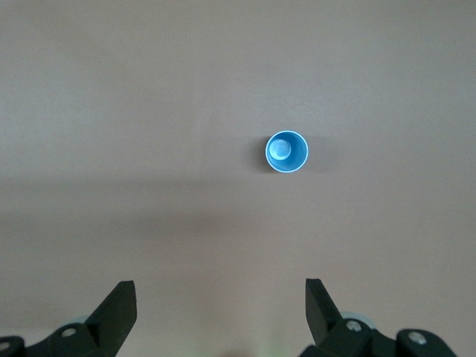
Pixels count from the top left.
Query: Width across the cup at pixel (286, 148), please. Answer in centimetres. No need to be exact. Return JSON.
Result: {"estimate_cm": 9}
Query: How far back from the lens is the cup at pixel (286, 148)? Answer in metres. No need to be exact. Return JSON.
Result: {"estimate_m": 0.62}
